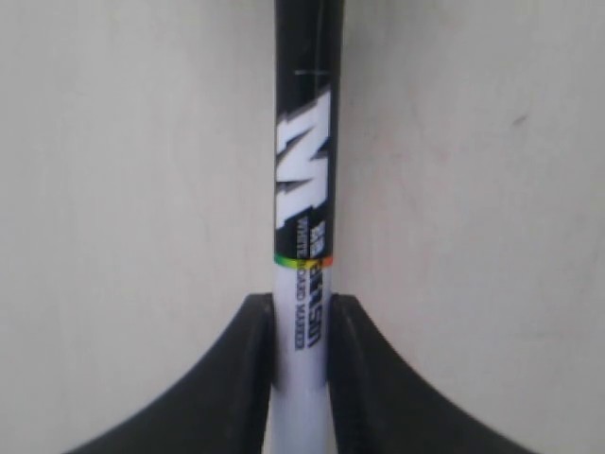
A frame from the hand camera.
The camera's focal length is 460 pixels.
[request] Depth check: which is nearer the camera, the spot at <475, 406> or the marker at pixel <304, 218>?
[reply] marker at pixel <304, 218>
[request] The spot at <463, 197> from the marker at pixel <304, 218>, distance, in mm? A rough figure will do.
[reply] 52
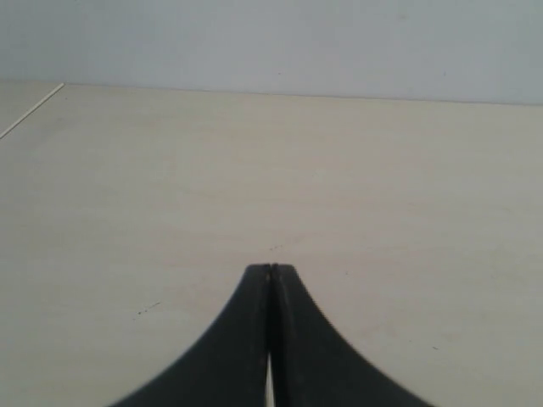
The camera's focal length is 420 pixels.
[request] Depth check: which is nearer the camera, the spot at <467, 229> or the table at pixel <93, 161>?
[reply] spot at <467, 229>
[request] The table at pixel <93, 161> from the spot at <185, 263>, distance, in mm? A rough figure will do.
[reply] 213
